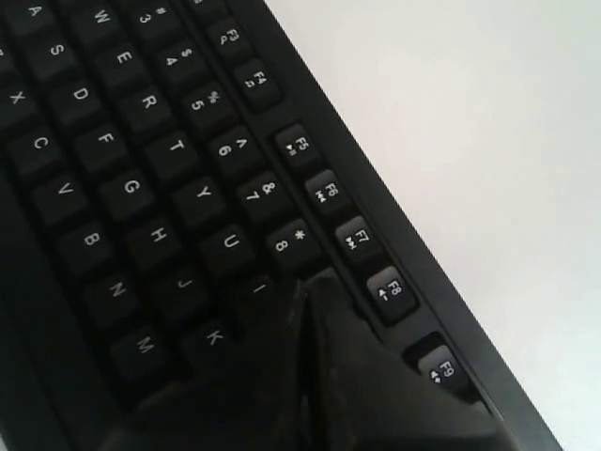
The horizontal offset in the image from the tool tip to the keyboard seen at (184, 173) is 40 millimetres left.
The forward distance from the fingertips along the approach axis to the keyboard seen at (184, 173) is 50 millimetres.
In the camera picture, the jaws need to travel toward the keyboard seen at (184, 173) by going up.
